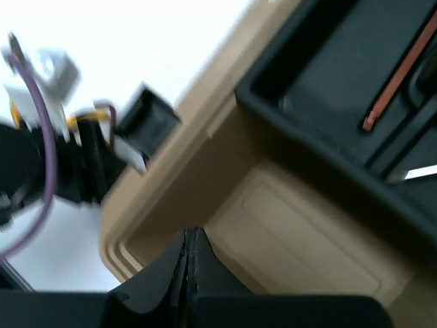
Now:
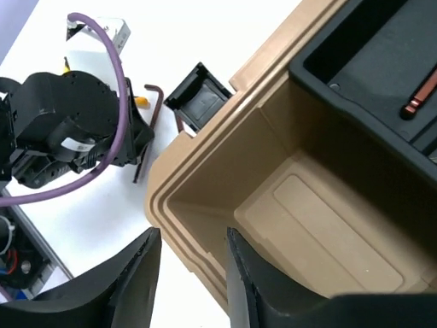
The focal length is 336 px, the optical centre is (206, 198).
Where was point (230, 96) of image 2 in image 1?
[180, 122]
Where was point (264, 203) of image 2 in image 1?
[234, 216]
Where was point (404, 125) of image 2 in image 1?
[361, 143]
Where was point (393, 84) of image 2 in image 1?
[349, 97]
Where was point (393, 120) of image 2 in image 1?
[350, 137]
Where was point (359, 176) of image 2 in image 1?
[327, 181]
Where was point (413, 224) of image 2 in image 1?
[384, 226]
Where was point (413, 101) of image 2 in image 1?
[369, 117]
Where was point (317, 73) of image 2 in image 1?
[267, 95]
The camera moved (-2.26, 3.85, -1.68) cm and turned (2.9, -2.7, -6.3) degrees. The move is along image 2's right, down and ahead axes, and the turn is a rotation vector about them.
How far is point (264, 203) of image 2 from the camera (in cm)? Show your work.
Match in image 1: (234, 216)
Lens distortion: small
Corrected for the turn = (234, 216) rotated by (-2.9, 2.7, 6.3) degrees = (247, 237)
Disparity in y = 237 - 203 = 34 px
Pixels from centre = 237 - 198 = 39 px
Depth = (focal length * move down - pixels from centre * move ahead) / disparity = (336 * 3.85 - 39 * (-1.68)) / 34 = (1293.6 - (-65.52)) / 34 = 1359.12 / 34 = 40.0 cm
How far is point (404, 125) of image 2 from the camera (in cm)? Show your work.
Match in image 1: (361, 143)
Lens distortion: small
Corrected for the turn = (361, 143) rotated by (-2.9, 2.7, 6.3) degrees = (384, 178)
Disparity in y = 178 - 125 = 53 px
Pixels from centre = 178 - 198 = -20 px
Depth = (focal length * move down - pixels from centre * move ahead) / disparity = (336 * 3.85 - (-20) * (-1.68)) / 53 = (1293.6 - 33.6) / 53 = 1260 / 53 = 23.8 cm
